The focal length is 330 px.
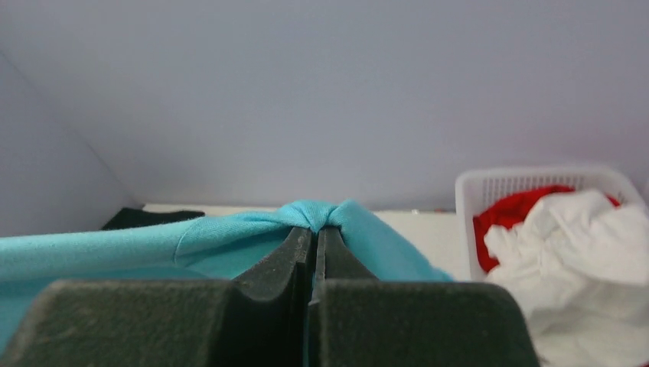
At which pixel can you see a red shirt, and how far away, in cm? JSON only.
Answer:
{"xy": [513, 218], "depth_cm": 59.6}

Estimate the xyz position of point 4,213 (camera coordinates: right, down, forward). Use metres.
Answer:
(-0.682, 0.066, 0.689)

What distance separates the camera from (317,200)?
2.586 ft

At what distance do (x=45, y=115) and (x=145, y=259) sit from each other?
86.8 cm

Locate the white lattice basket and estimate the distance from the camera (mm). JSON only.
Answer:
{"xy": [536, 180], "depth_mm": 593}

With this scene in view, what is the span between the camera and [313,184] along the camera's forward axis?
29.65 inches

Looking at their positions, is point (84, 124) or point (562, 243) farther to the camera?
point (84, 124)

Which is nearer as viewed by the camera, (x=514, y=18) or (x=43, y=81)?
(x=514, y=18)

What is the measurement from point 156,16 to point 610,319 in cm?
79.2

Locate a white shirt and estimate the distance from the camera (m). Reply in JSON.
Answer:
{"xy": [582, 253], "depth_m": 0.397}

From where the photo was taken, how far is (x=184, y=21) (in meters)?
0.541

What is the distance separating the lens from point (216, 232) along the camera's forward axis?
140 millimetres

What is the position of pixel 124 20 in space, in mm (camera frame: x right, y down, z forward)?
(-355, -278, 565)

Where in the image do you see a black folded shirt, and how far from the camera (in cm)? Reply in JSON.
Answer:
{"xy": [149, 218], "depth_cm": 82.9}

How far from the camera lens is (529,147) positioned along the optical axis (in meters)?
0.565

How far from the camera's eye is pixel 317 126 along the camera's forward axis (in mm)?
636

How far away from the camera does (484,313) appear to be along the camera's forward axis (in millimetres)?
31

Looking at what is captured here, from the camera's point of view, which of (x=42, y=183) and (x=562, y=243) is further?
(x=42, y=183)

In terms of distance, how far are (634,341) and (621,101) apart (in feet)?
1.064

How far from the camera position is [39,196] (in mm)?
747

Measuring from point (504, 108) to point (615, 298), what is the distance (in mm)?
296
